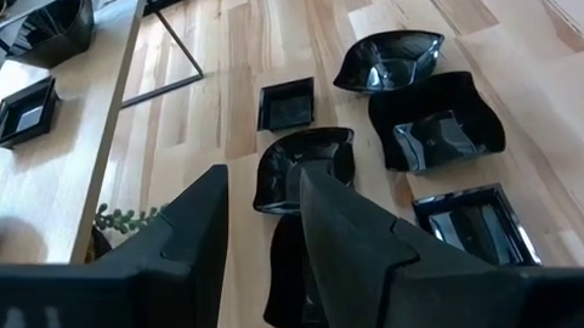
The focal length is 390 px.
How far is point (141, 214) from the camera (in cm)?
43.4
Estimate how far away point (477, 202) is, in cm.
30.6
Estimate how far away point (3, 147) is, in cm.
35.2
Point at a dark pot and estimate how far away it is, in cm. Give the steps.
Position in the image: (390, 61)
Endpoints: (341, 68), (437, 53)
Apparent size = √((437 − 341)² + (68 − 53)²) = 97 px
Real size ≈ 9.5 cm
Depth = focal length × real size ÷ apparent size = 390 × 9.5 ÷ 97 = 38.2 cm
